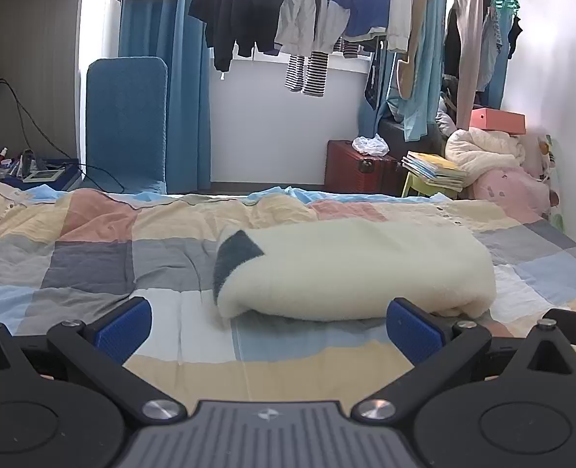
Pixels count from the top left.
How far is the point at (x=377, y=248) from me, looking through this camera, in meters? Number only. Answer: 0.56
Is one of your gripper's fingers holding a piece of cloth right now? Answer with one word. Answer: No
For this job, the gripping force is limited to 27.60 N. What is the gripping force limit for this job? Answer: 27.60 N
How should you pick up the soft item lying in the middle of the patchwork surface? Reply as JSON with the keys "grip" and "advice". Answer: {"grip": "gentle pinch", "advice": "Grasp the fabric near an edge without catching the cover underneath, then lift slowly so it keeps its shape."}
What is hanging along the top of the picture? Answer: Several pieces of clothing in different colours are hanging there.
